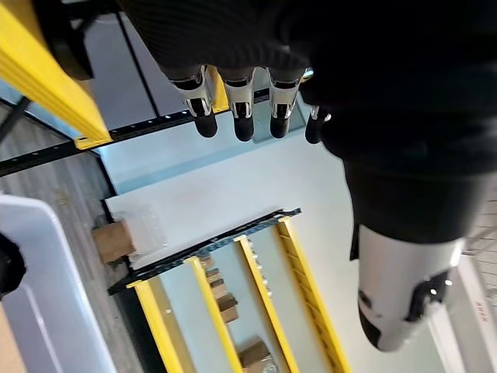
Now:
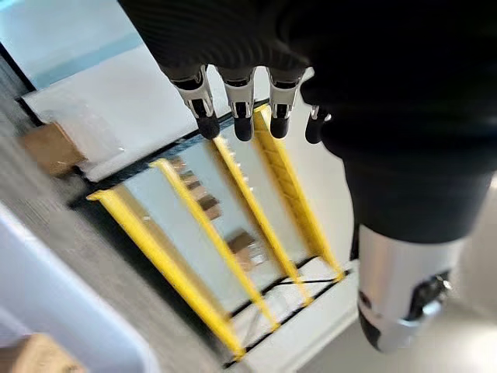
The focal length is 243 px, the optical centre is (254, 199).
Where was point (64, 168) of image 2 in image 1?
[117, 257]
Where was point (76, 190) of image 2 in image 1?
[120, 277]
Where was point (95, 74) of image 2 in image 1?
[161, 188]
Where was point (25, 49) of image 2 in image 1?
[118, 166]
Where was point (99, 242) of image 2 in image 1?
[122, 329]
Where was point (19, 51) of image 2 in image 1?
[114, 168]
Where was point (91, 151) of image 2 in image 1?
[141, 245]
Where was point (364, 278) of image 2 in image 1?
on the gripper
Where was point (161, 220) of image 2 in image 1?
[180, 314]
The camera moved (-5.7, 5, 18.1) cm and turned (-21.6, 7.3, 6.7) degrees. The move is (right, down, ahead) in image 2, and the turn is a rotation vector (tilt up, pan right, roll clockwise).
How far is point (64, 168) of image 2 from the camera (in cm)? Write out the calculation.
Match in image 1: (117, 257)
Lens distortion: small
With the camera's turn undone = (117, 257) rotated by (21.6, -7.3, -6.7) degrees = (81, 183)
Parallax in x = 81 - 64 = 17 px
Pixels from centre = 81 - 254 = -173 px
Depth = (focal length · move right - pixels from centre · move ahead) / parallax = (243 · (-5.7) - (-173) · 18.1) / 17 = (-1385.1 - (-3131.3)) / 17 = 1746.2 / 17 = 102.7 cm
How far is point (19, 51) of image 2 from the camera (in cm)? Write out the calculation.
Match in image 1: (114, 168)
Lens distortion: small
With the camera's turn undone = (114, 168) rotated by (21.6, -7.3, -6.7) degrees = (38, 81)
Parallax in y = 81 - 51 = 30 px
Pixels from centre = 81 - 199 = -118 px
Depth = (focal length · move down - pixels from centre · move ahead) / parallax = (243 · 5 - (-118) · 18.1) / 30 = (1215 - (-2135.8)) / 30 = 3350.8 / 30 = 111.7 cm
